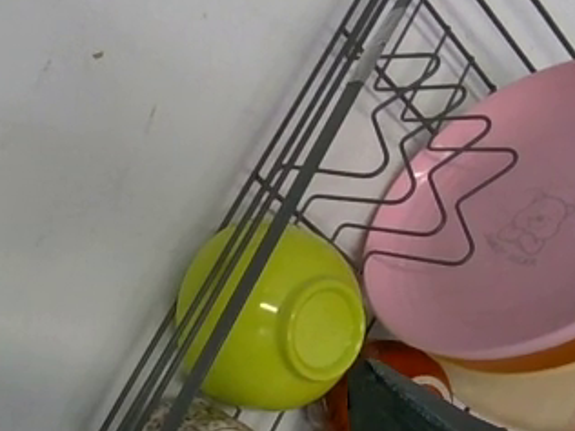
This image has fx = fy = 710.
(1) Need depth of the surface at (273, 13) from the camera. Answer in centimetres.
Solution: roughly 44.6 cm
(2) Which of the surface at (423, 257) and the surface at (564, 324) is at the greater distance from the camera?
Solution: the surface at (423, 257)
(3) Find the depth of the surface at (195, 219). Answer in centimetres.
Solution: roughly 41.4 cm
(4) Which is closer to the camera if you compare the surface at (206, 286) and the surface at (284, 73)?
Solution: the surface at (206, 286)
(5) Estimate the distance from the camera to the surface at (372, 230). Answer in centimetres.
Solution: roughly 47.4 cm
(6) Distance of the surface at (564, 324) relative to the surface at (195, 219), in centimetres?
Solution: roughly 19.8 cm
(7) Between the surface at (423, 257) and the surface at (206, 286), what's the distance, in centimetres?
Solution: roughly 15.4 cm
